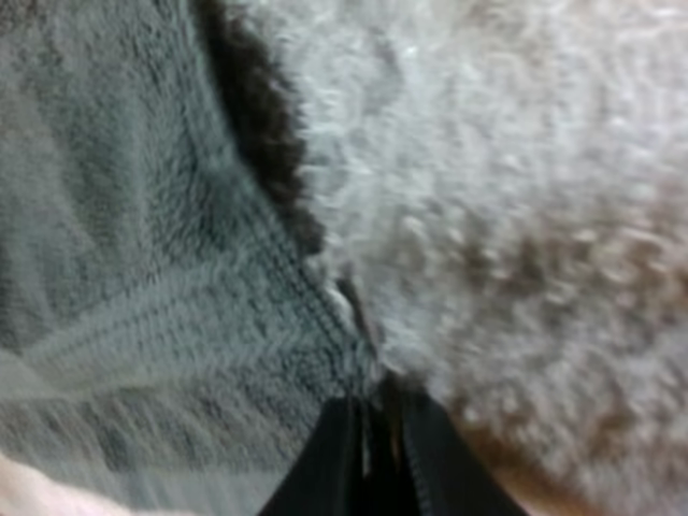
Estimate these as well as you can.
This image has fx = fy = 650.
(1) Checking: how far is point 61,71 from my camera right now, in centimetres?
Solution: 15.0 cm.
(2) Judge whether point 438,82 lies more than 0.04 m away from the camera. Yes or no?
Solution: Yes.
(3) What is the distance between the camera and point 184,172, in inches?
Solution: 5.3 in.
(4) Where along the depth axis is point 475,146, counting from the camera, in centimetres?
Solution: 9.5 cm.
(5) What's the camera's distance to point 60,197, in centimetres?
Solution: 17.2 cm.
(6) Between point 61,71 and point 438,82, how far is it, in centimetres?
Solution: 9.8 cm.
